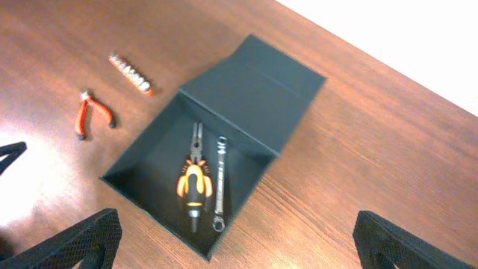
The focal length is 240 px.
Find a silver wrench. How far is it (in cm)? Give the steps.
Location: (218, 223)
Endpoints: (218, 232), (221, 136)
Span in pixels = sqrt((221 - 218)^2 + (232 - 136)^2) = 96 px
True span ≈ 16.8 cm
Depth = focal length * true span / span in pixels = 240 * 16.8 / 96 = 42.0 cm
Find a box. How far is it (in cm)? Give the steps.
Location: (248, 99)
Endpoints: (155, 219), (281, 53)
Span in pixels = sqrt((281 - 155)^2 + (219 - 53)^2) = 208 px
True span ≈ 42.9 cm
Depth = focal length * true span / span in pixels = 240 * 42.9 / 208 = 49.5 cm
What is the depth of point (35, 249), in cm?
6.2
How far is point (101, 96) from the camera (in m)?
0.485
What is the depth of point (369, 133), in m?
0.496
